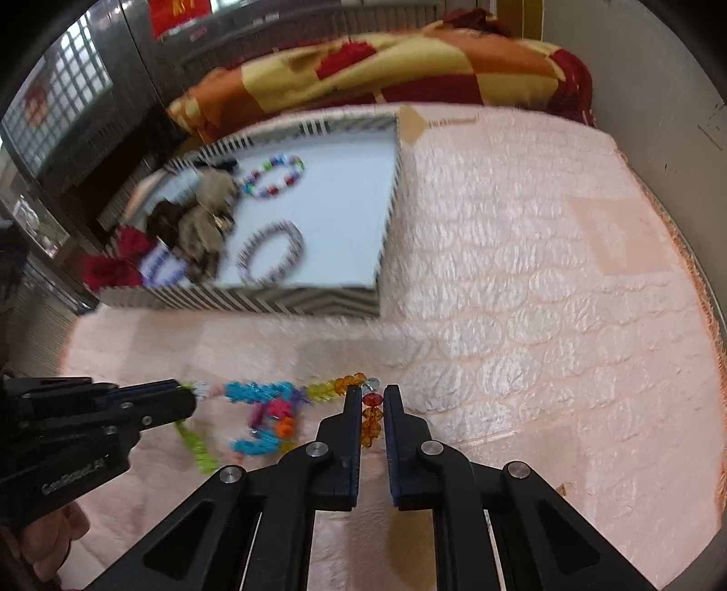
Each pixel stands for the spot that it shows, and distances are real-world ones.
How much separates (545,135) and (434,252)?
0.27 metres

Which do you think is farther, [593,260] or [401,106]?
[401,106]

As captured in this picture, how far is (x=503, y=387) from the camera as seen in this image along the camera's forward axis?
14.3 centimetres

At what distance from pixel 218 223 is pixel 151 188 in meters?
0.19

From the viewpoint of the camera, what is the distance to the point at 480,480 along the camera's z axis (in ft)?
0.22

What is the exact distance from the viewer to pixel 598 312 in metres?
0.15

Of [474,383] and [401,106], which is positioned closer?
[474,383]

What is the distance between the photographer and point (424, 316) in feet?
0.55

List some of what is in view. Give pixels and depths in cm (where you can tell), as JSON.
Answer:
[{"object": "patterned blanket", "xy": [386, 73]}, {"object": "tray", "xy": [273, 303], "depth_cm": 16.4}]

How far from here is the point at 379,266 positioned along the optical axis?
5.61 inches

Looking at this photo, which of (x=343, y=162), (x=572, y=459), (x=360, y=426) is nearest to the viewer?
(x=360, y=426)

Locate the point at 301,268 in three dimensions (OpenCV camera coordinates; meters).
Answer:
(-0.047, -0.038, 0.195)

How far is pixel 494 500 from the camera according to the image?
61 millimetres

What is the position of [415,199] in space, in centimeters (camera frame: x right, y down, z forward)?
(4.1, -10.3, 21.7)

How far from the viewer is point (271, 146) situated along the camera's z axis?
10.97 inches

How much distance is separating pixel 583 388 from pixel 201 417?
24.7 cm

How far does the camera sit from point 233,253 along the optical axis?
8.43 inches

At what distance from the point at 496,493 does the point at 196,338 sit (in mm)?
208
